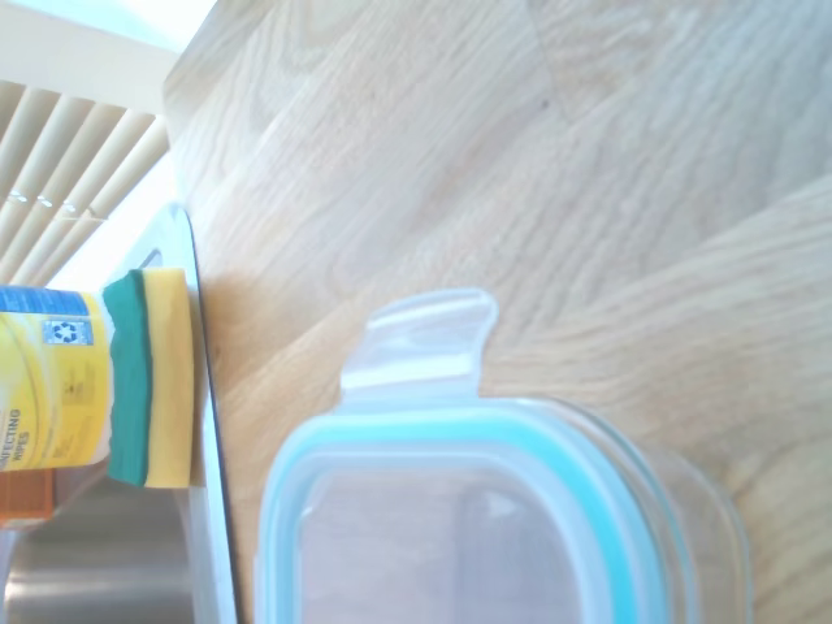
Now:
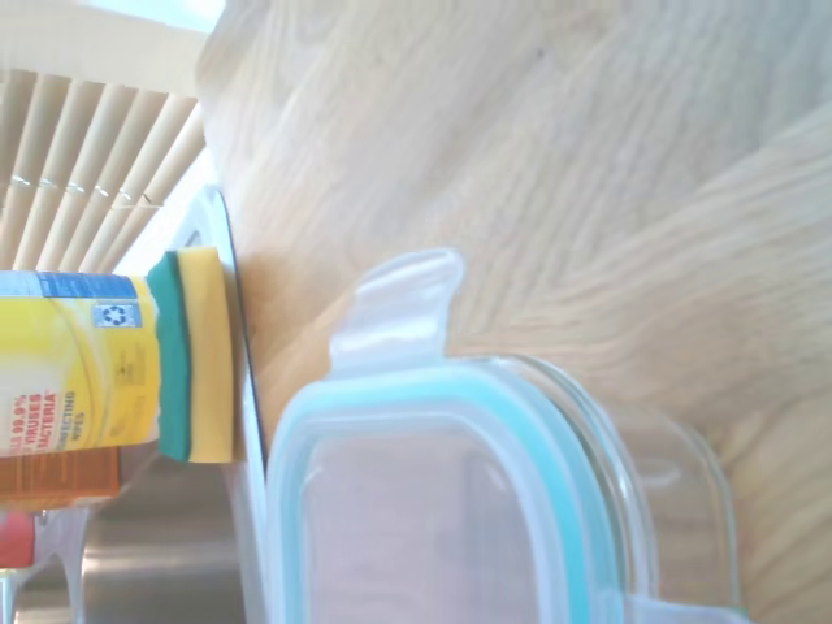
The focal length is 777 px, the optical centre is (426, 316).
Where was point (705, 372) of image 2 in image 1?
[704, 415]
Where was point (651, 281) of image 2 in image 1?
[653, 326]
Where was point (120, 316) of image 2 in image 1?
[70, 333]
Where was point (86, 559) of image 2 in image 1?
[11, 584]
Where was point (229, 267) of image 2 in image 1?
[193, 288]
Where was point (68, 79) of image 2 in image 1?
[22, 87]
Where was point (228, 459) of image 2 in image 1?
[185, 484]
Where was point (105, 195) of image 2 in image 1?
[48, 206]
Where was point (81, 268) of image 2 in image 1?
[15, 279]
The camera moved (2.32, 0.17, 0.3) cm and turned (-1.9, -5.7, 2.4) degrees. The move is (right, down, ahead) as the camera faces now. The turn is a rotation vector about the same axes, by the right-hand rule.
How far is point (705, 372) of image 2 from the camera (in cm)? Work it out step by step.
In image 1: (704, 415)
Lens distortion: small
With the camera's turn undone = (704, 415) rotated by (1.9, 5.7, -2.4) degrees = (797, 379)
Parallax in x = 797 - 705 = 92 px
Pixels from centre = 797 - 426 = 371 px
Depth = (focal length · move right - pixels from centre · move ahead) / parallax = (777 · 2.32 - 371 · 0.3) / 92 = (1802.64 - 111.3) / 92 = 1691.34 / 92 = 18.4 cm
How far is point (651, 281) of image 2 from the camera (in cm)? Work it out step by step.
In image 1: (653, 326)
Lens distortion: small
With the camera's turn undone = (653, 326) rotated by (1.9, 5.7, -2.4) degrees = (739, 289)
Parallax in x = 739 - 651 = 88 px
Pixels from centre = 739 - 426 = 313 px
Depth = (focal length · move right - pixels from centre · move ahead) / parallax = (777 · 2.32 - 313 · 0.3) / 88 = (1802.64 - 93.9) / 88 = 1708.74 / 88 = 19.4 cm
